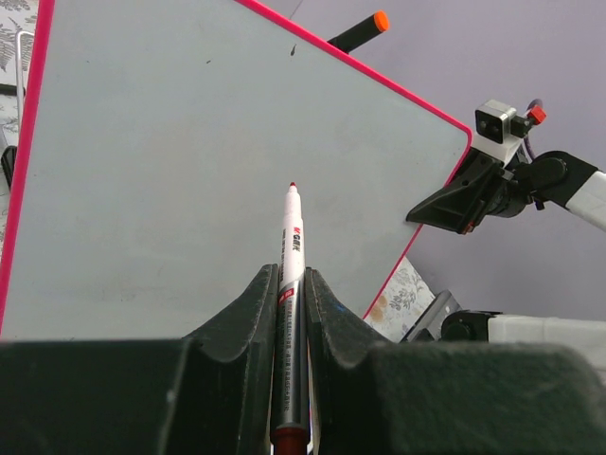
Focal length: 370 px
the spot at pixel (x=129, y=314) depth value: 12.2 inches
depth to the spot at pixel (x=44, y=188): 8.8 inches
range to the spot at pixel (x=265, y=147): 11.3 inches
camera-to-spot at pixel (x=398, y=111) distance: 13.4 inches
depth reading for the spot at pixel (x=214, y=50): 9.0 inches
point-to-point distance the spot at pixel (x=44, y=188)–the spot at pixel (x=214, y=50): 5.2 inches
